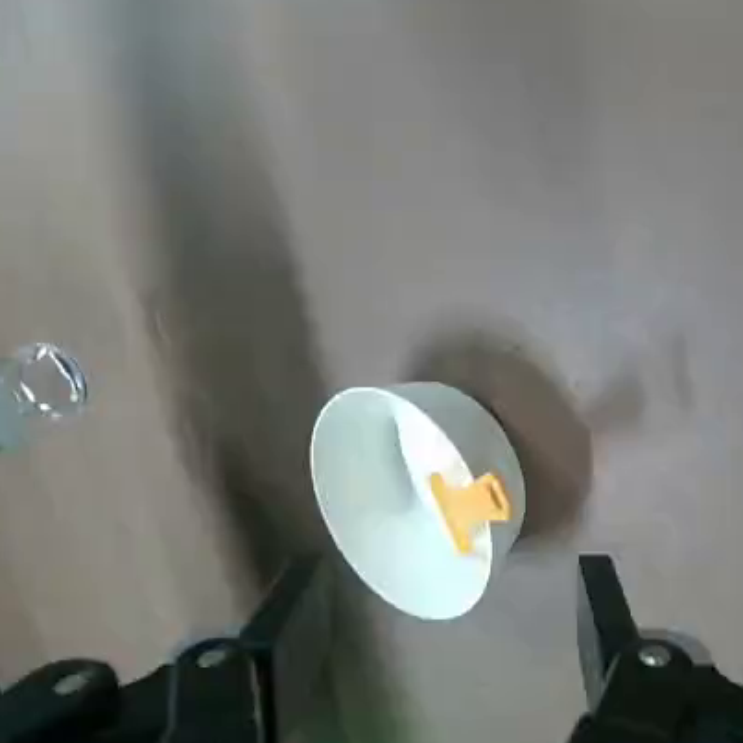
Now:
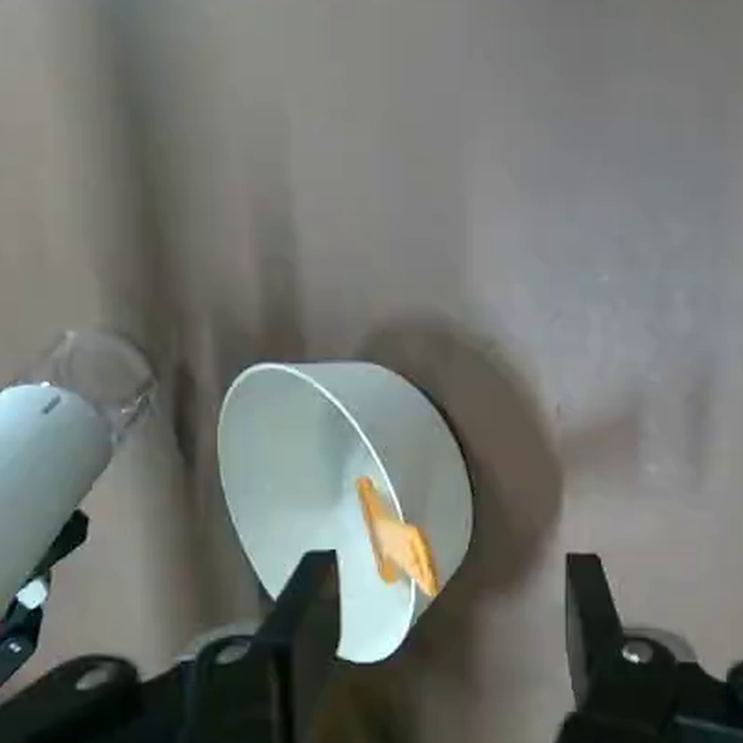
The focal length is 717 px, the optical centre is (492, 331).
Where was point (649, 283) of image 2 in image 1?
[630, 277]
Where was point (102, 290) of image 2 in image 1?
[179, 369]
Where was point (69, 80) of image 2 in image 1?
[139, 198]
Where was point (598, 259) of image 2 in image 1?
[591, 267]
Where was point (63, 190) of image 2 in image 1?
[137, 290]
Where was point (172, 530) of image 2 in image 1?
[259, 570]
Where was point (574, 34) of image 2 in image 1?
[550, 111]
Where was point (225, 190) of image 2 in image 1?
[288, 265]
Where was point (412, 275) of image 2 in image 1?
[451, 305]
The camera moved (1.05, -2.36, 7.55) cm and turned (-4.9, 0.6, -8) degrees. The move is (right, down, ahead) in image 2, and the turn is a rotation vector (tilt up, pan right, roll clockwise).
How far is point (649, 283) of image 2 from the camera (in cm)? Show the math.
In image 1: (630, 277)
Lens distortion: small
With the camera's turn undone = (630, 277) rotated by (4.9, -0.6, 8) degrees = (634, 235)
Shift in y = 235 - 283 = -48 px
Pixels from centre = 235 - 331 = -96 px
Depth = (focal length * move down - pixels from centre * move ahead) / shift = (717 * (-2.36) - (-96) * 7.55) / (-48) = (-1692.12 - (-724.8)) / (-48) = -967.32 / (-48) = 20.2 cm
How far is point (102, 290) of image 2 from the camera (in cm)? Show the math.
In image 1: (179, 369)
Lens distortion: small
With the camera's turn undone = (179, 369) rotated by (4.9, -0.6, 8) degrees = (172, 263)
Shift in x = 172 - 102 = 70 px
Pixels from centre = 172 - 492 = -320 px
Depth = (focal length * move right - pixels from centre * move ahead) / shift = (717 * 1.05 - (-320) * 7.55) / 70 = (752.85 - (-2416)) / 70 = 3168.85 / 70 = 45.3 cm
